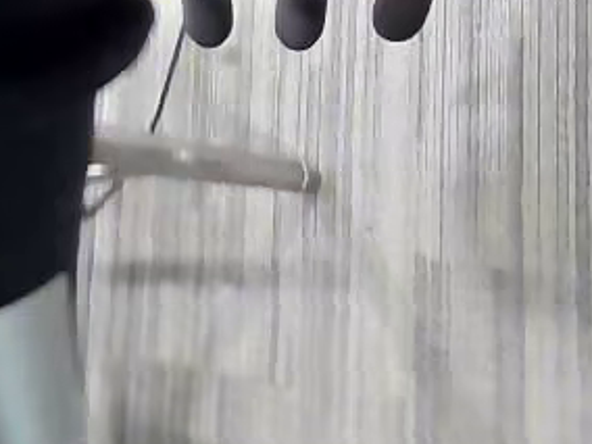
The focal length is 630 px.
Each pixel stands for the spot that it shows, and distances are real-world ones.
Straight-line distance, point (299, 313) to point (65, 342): 24.4 inches.
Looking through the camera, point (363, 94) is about 26.1 inches away.
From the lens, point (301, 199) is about 27.6 inches away.
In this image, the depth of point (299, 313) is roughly 27.5 inches.
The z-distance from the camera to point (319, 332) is 27.0 inches.
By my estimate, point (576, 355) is 22.4 inches from the camera.
